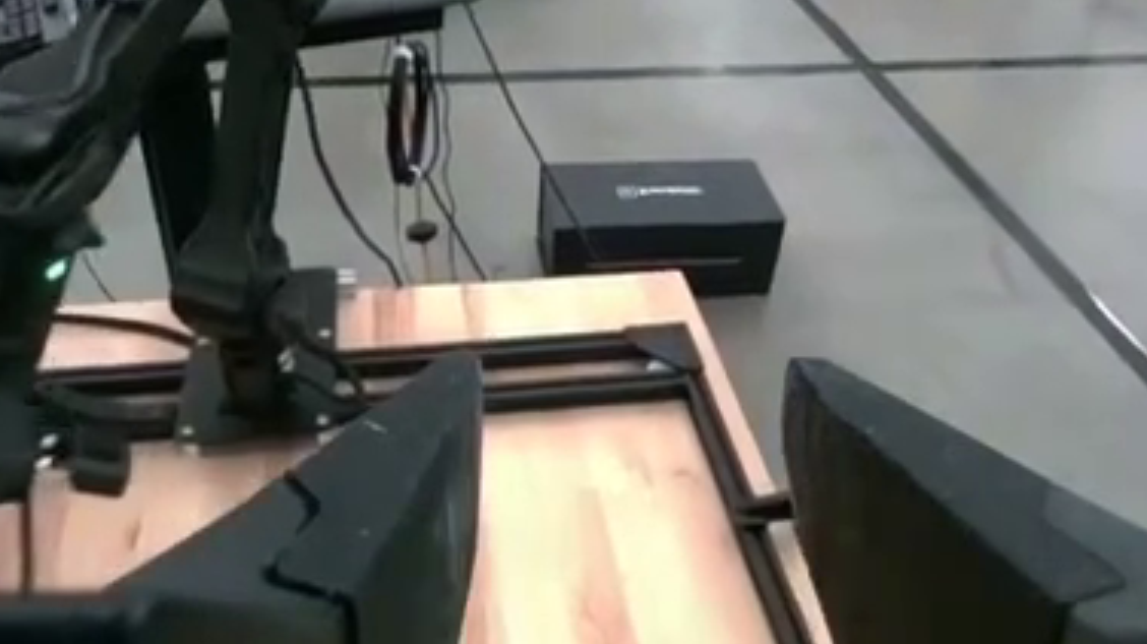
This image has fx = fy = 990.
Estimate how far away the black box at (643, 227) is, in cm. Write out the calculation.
Physical size ~ 53.5 cm
Edge pixels: (541, 227), (782, 227)
Apparent size = 782 - 541 = 241 px
Distance = focal length * physical size / apparent size = 990 * 53.5 / 241 = 219.8 cm
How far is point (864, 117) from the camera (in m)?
3.05
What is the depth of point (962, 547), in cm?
6.8
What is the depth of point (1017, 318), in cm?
231.1
